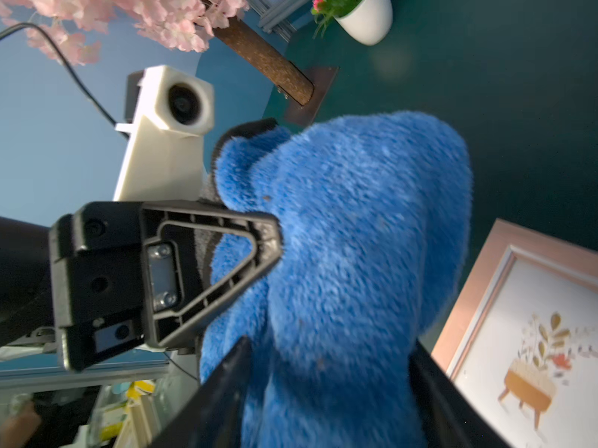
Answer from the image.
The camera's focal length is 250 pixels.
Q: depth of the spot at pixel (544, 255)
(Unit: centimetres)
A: About 21.5 cm
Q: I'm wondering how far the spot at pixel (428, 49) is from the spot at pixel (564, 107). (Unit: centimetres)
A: About 22.0 cm
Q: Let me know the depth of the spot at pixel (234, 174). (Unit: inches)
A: About 4.0 in
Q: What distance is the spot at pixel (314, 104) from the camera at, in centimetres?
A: About 58.1 cm
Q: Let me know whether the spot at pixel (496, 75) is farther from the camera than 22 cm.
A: Yep
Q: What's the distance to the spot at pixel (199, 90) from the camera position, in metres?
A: About 0.151 m
